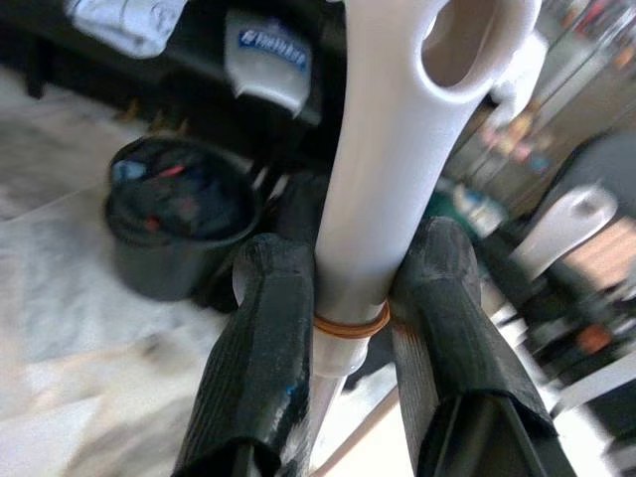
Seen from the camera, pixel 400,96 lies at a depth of 63 mm.
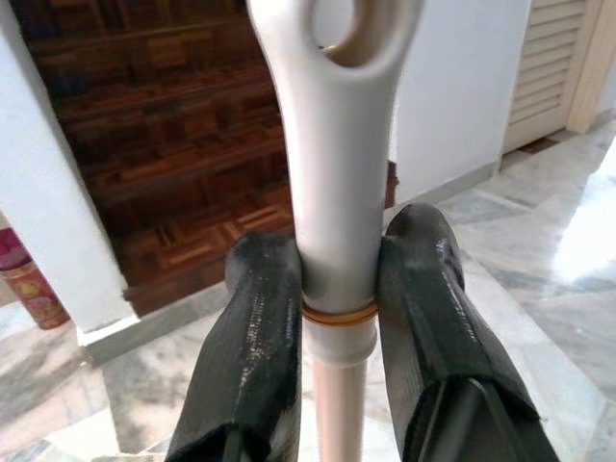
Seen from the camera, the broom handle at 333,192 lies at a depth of 78 mm.
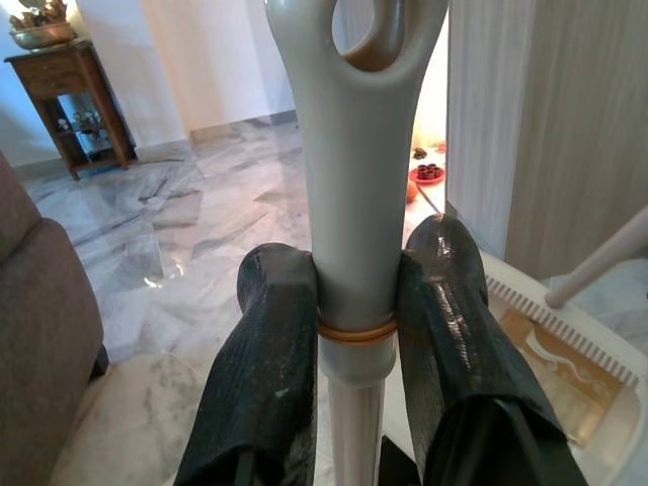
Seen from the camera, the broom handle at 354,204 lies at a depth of 80 mm.
